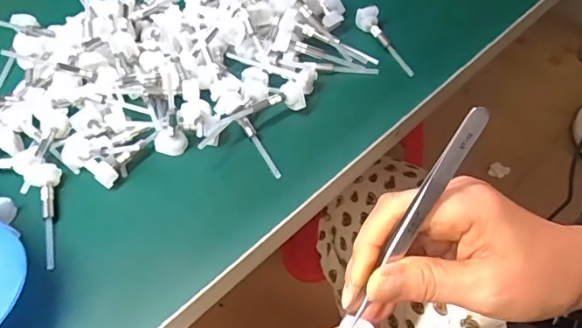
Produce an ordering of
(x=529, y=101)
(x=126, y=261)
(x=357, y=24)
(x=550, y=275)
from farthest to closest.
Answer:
(x=529, y=101), (x=357, y=24), (x=126, y=261), (x=550, y=275)

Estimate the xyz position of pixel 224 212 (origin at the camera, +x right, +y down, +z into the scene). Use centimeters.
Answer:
(-3.9, 2.8, 29.5)

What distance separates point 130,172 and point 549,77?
48.08 inches

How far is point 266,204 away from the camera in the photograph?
0.294 metres

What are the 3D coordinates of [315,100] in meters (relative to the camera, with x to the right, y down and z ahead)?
(0.017, -0.044, 0.337)

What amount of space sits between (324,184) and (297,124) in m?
0.048

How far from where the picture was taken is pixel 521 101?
1.223 meters

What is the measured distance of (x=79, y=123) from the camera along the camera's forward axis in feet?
1.081

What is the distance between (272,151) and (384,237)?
104mm

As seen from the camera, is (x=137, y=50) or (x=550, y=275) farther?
(x=137, y=50)

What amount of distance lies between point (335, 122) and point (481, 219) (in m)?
0.125

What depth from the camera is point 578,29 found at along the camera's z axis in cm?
120.9

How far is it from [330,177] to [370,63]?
10.2cm

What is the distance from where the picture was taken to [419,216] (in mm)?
231

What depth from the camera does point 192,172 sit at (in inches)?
12.33

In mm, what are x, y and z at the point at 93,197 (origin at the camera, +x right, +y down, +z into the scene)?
(-119, 20, 306)

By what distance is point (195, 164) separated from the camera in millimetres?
317

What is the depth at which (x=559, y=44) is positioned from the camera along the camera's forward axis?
1.220 metres

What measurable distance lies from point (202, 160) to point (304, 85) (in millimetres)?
84

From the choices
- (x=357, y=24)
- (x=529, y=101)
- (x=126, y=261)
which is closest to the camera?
(x=126, y=261)

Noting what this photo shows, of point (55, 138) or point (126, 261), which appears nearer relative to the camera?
point (126, 261)

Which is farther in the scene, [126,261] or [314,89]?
[314,89]

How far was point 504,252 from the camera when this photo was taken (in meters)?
0.227
